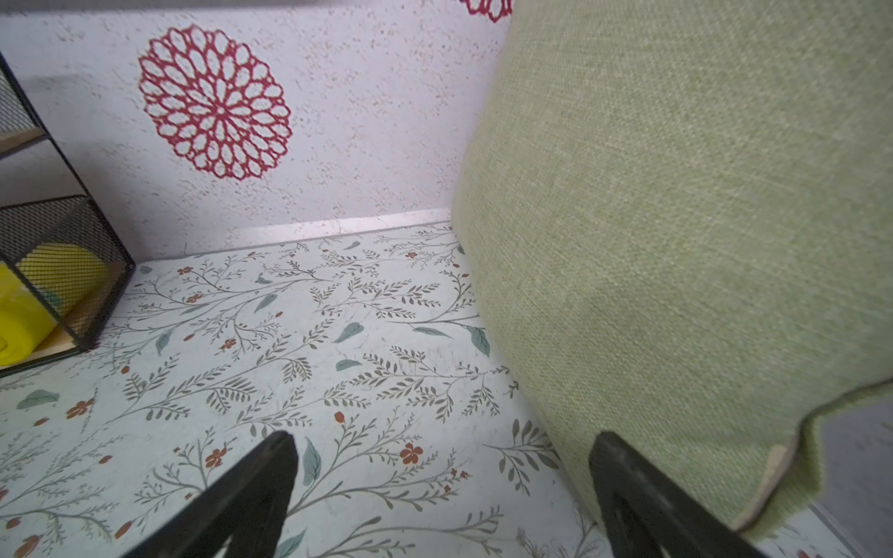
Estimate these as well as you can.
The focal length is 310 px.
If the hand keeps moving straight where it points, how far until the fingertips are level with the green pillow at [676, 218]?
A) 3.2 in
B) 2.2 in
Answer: B)
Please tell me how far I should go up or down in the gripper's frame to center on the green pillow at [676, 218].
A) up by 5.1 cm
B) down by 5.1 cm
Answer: A)
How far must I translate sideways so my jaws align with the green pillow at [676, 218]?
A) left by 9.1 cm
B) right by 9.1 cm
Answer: B)
